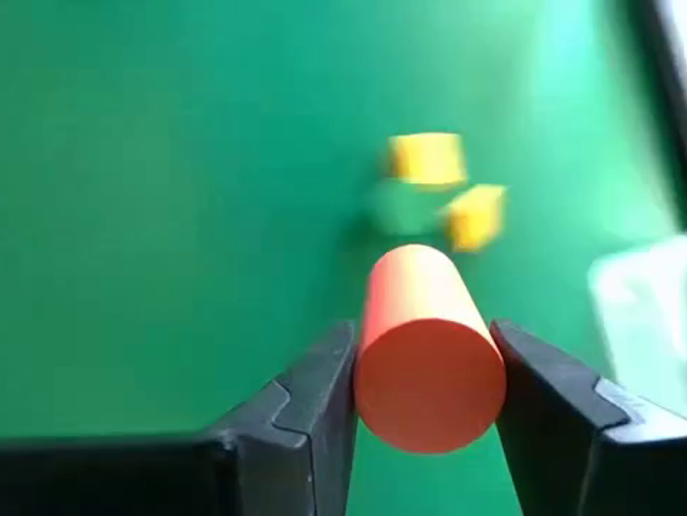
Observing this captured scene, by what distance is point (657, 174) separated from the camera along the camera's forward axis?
37.4cm

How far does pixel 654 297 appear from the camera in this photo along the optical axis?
34.1 cm

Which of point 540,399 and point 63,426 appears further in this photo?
point 63,426

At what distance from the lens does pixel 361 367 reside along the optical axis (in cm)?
8.9

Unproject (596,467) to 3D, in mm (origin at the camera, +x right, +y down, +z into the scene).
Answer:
(32, 27, 57)

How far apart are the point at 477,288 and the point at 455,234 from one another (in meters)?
0.04

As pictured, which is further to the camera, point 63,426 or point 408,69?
point 408,69

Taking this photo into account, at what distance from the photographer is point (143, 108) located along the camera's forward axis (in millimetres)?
265

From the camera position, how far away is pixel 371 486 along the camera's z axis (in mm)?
270

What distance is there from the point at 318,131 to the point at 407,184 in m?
0.07

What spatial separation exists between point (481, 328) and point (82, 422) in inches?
8.70

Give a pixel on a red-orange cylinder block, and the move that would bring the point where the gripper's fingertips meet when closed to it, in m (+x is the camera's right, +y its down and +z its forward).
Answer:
(427,351), offset (-0.004, -0.001, -0.019)

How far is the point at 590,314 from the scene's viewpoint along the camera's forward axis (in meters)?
0.33

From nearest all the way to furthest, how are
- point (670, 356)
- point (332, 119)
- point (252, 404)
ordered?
point (252, 404), point (332, 119), point (670, 356)

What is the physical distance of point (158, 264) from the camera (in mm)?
256

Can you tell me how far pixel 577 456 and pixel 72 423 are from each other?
0.797ft

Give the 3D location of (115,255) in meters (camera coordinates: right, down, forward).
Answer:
(-0.116, -0.001, 0.250)

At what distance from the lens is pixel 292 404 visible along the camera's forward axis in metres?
0.07
